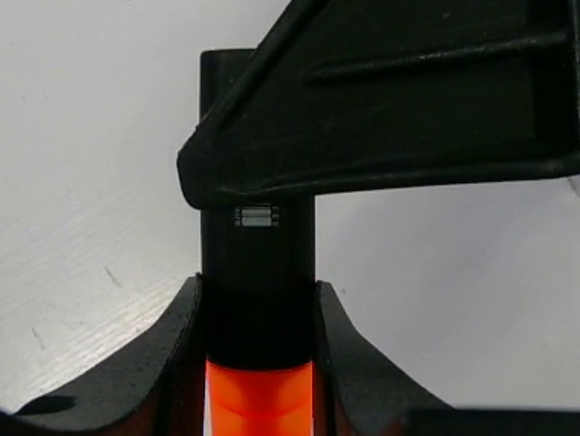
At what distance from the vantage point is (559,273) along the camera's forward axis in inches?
16.94

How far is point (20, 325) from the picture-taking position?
408 millimetres

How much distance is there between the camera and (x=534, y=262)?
1.413ft

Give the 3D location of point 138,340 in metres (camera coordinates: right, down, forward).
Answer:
(-0.026, 0.021, 0.102)

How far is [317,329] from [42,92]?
0.387 metres

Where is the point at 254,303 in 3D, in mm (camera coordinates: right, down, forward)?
(-8, 19, 133)

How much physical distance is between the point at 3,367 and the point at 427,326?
0.292 m

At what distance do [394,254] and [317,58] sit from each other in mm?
322

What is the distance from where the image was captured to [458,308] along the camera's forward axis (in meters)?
0.423

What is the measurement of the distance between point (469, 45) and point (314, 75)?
3.0cm

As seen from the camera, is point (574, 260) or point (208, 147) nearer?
point (208, 147)

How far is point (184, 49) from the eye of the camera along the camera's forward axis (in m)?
0.445

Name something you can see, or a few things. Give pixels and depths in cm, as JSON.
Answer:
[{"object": "orange cap", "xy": [257, 419], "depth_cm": 14.3}]

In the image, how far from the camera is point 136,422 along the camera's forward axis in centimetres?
6.8

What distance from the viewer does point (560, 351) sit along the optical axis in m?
0.421

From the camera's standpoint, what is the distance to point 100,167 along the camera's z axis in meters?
0.427

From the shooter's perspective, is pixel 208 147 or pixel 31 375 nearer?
pixel 208 147

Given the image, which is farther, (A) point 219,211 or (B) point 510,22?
(A) point 219,211
